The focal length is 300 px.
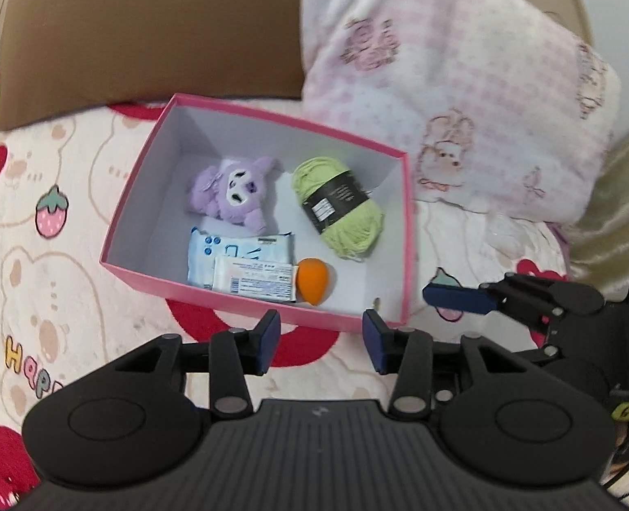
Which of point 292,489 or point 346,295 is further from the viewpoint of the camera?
point 346,295

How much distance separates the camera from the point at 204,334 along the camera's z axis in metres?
0.319

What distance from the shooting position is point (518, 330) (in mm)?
426

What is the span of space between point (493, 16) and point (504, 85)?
0.110 m

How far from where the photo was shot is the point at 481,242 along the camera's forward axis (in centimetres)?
46.8

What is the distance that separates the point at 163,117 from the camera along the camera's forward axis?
0.276 metres

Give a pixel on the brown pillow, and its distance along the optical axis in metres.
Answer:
(152, 55), 0.310 metres

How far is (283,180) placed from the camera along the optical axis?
40.6 centimetres

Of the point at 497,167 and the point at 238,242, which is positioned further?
the point at 497,167

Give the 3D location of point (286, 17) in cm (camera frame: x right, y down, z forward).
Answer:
(-3.8, -30.4, 30.1)

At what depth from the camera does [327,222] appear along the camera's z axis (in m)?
0.350

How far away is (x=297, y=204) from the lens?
1.318ft

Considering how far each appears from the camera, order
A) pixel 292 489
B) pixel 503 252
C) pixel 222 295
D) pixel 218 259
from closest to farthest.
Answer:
1. pixel 292 489
2. pixel 222 295
3. pixel 218 259
4. pixel 503 252

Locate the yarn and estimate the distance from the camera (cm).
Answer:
(339,208), 34.2 cm

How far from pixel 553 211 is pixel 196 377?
0.673 m

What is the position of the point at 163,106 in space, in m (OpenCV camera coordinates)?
(-0.236, -0.230, 0.391)

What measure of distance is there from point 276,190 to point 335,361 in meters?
0.231

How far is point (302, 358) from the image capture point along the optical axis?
1.106ft

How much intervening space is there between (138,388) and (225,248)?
0.925ft
